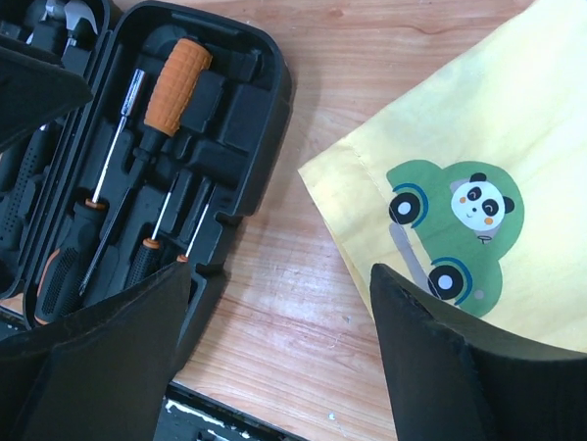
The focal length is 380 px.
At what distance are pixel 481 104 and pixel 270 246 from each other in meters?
0.14

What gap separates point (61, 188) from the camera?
0.910ft

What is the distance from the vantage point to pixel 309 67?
0.24 meters

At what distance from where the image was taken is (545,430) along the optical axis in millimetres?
51

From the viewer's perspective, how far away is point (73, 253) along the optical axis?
0.27m

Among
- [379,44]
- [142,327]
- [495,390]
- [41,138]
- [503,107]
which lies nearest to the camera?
[495,390]

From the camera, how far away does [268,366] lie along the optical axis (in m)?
0.24

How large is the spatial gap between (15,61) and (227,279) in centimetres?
16.0

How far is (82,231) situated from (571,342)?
0.983 ft

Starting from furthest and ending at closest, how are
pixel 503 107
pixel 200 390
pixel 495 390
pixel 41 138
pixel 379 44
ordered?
1. pixel 41 138
2. pixel 200 390
3. pixel 379 44
4. pixel 503 107
5. pixel 495 390

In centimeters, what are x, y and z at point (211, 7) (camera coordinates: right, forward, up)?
(-6.0, 27.6, 15.5)

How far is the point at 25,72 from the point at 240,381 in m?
0.20

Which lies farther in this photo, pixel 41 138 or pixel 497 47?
pixel 41 138

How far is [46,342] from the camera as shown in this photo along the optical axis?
0.07 metres

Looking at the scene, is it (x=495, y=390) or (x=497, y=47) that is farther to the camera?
(x=497, y=47)

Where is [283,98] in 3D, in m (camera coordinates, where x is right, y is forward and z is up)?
(-0.006, 0.223, 0.071)

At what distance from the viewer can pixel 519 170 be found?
0.603ft

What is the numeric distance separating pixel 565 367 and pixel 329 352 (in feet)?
0.63

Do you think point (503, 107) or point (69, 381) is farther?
point (503, 107)

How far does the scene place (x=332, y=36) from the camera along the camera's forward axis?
0.781 ft

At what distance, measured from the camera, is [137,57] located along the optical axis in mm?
279

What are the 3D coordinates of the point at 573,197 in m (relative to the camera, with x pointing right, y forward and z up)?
(0.130, 0.175, 0.011)

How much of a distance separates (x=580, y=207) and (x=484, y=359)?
0.15m
